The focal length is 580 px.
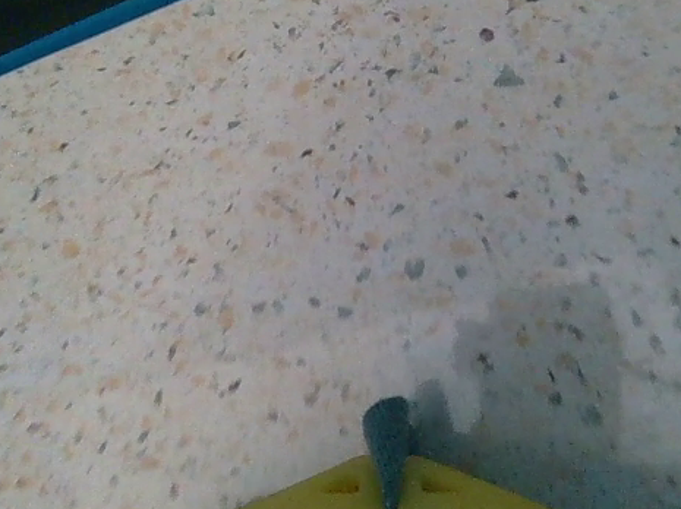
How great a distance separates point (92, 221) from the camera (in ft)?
0.425

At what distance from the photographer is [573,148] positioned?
100 mm

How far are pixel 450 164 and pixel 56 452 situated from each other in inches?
3.98

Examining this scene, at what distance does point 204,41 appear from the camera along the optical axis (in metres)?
0.128

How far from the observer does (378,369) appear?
105 millimetres

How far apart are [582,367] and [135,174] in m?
0.099

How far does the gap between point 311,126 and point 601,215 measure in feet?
0.190

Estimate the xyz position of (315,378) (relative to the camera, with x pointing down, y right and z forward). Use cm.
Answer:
(2.3, -0.5, 10.8)

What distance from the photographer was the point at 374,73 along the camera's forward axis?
0.114 meters

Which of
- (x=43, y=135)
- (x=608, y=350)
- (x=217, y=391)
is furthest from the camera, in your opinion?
(x=43, y=135)

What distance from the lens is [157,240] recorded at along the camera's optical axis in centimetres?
12.4

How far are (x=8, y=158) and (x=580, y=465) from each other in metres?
0.139

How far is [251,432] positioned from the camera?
111 mm

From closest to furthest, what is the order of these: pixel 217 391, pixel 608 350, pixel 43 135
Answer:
pixel 608 350 < pixel 217 391 < pixel 43 135

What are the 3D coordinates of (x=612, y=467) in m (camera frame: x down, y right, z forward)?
(0.035, 0.045, 0.090)

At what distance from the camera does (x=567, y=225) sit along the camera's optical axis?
3.88 inches

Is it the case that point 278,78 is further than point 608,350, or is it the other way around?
point 278,78

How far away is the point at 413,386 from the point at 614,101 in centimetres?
6.2

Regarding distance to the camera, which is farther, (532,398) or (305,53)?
(305,53)

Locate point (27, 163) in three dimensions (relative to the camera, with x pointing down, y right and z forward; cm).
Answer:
(-2.1, -7.2, 13.8)

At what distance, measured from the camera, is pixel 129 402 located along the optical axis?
0.120 meters

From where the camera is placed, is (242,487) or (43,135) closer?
(242,487)

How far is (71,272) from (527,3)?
0.359ft
